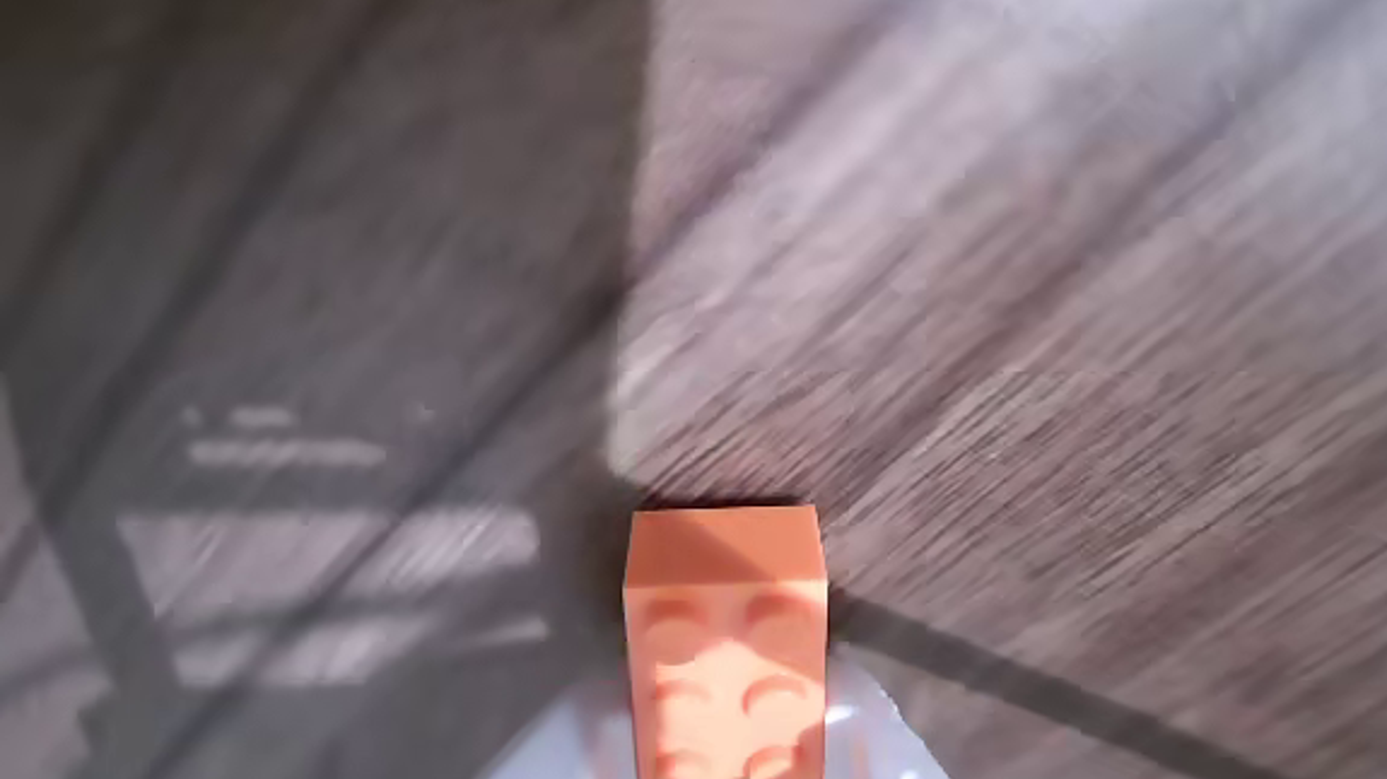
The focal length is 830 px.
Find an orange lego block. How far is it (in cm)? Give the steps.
Location: (727, 584)
Edge pixels: (633, 686), (823, 686)
Span in pixels = 823 − 633 = 190 px
True span ≈ 1.9 cm
Depth = focal length × true span ÷ span in pixels = 830 × 1.9 ÷ 190 = 8.3 cm
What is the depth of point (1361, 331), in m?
0.09
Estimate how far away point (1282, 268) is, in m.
0.08
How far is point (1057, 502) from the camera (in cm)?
9.5
